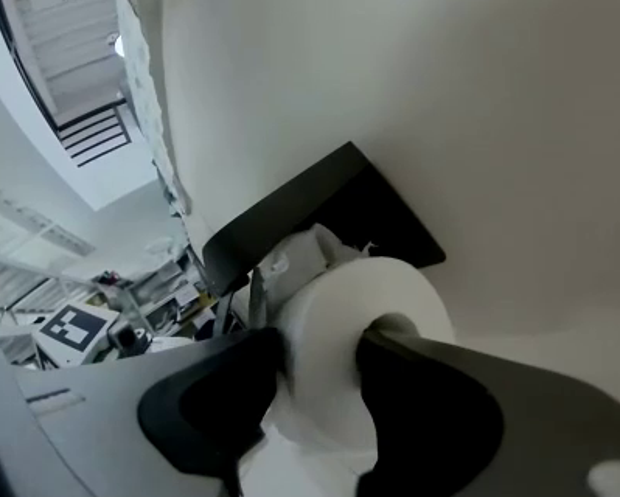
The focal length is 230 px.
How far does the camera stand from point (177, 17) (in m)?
0.181

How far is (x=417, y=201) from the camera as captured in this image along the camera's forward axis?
0.128m

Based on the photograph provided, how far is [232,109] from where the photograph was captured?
8.47 inches

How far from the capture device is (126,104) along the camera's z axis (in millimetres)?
2615

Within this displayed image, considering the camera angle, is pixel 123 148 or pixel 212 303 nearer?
pixel 123 148

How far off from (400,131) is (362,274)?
0.077 m

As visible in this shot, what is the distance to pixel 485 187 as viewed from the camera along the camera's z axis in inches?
3.67

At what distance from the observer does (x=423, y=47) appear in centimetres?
7.3

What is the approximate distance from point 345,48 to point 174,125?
47.6cm

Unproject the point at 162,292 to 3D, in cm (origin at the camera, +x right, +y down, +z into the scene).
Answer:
(-216.5, 69.8, 315.6)

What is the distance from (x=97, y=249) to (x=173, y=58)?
3.972 metres

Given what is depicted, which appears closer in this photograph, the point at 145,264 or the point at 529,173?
the point at 529,173

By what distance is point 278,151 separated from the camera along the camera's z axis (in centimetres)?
20.0

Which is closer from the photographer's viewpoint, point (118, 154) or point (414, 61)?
point (414, 61)

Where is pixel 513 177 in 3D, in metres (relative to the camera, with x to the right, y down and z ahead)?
(0.091, -0.029, 0.081)

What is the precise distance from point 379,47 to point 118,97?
15.323ft

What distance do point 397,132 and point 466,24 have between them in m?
0.062

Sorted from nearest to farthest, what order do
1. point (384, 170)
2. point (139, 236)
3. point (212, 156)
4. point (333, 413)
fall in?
point (333, 413) → point (384, 170) → point (212, 156) → point (139, 236)

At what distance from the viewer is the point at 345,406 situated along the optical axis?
10.4cm

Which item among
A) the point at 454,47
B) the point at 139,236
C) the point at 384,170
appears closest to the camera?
the point at 454,47

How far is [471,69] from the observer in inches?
2.60

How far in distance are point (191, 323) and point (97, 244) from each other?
1.866m

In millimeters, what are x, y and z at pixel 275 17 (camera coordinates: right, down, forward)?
(-24, -150, 109)
